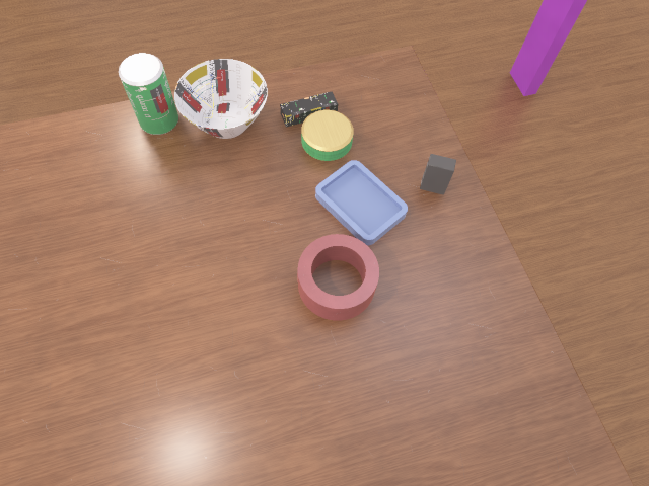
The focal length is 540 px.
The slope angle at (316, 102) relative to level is 1°.
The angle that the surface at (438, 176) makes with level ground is 90°.
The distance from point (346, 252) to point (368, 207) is 10.1 centimeters.
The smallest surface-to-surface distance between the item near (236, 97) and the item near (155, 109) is 0.7 centimeters.
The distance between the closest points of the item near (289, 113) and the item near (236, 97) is 3.6 centimeters.
